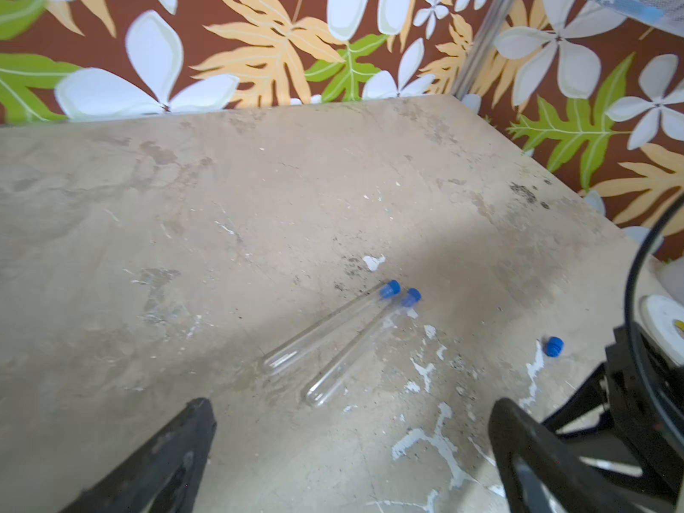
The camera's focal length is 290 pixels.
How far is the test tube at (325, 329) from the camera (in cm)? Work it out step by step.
Real size ≈ 15.8 cm
Edge pixels: (264, 369), (398, 283)
Size in the image = √((398 - 264)² + (369 - 283)²) = 159 px
Distance = focal length · real size / size in the image = 290 · 15.8 / 159 = 28.8 cm
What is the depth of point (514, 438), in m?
0.082
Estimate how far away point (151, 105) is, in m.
0.420
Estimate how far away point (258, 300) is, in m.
0.281
